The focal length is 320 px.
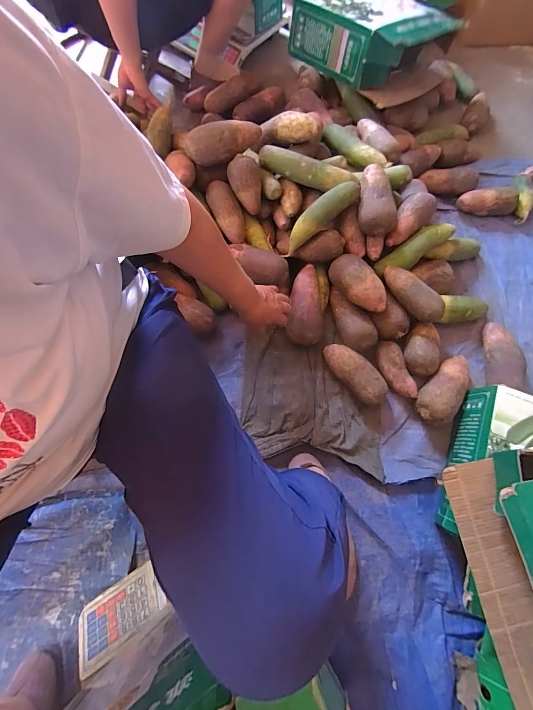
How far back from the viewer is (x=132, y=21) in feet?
2.163

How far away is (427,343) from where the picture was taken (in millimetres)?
684

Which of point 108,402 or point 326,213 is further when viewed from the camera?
point 326,213

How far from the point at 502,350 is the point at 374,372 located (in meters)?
0.279

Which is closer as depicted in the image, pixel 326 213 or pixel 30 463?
pixel 30 463

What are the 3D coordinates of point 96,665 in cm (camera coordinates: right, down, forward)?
(-25.8, 46.1, 57.4)

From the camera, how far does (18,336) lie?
0.166 meters

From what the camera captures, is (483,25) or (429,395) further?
(483,25)

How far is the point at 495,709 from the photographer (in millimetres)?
555

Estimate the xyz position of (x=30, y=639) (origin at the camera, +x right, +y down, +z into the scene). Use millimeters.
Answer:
(-405, 475, 643)

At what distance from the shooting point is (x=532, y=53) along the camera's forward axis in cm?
92.4

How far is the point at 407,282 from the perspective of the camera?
2.155ft

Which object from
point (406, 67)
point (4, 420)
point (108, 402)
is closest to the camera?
point (4, 420)

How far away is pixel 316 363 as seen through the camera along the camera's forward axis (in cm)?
74.0

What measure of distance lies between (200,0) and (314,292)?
32.27 inches

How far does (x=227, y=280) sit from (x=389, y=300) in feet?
1.404

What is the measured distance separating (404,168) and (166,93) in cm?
85.8

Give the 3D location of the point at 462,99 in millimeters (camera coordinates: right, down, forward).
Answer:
(639, -839, 913)

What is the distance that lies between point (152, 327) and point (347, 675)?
67.1cm

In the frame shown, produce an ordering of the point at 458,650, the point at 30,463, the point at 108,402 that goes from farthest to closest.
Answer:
the point at 458,650 → the point at 108,402 → the point at 30,463

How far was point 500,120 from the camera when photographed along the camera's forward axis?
92.7cm

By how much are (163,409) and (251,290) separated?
0.795ft

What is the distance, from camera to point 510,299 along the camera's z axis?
30.03 inches
